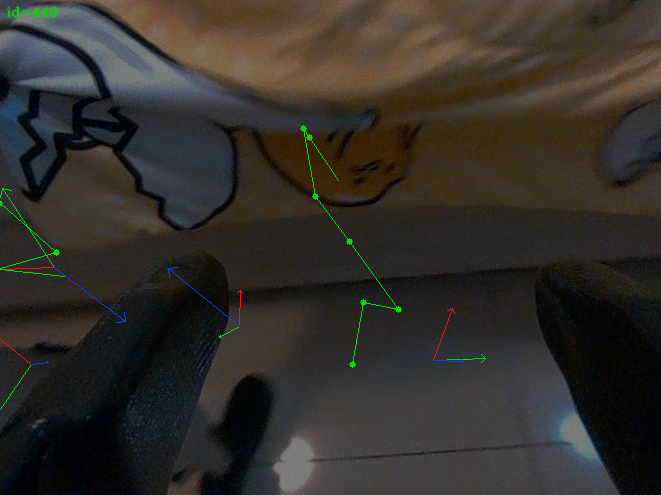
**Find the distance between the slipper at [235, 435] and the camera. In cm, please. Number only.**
63.6

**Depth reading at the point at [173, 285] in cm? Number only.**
8.0

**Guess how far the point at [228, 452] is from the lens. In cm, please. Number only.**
61.7

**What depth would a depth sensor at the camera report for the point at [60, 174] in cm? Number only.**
36.7

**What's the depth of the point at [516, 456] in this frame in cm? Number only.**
60.8

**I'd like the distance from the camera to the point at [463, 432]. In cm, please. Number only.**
62.9

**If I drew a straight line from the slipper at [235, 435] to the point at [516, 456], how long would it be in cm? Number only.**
36.5

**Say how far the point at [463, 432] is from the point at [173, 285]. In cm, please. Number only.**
63.2

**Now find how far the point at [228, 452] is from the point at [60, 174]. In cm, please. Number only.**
41.0

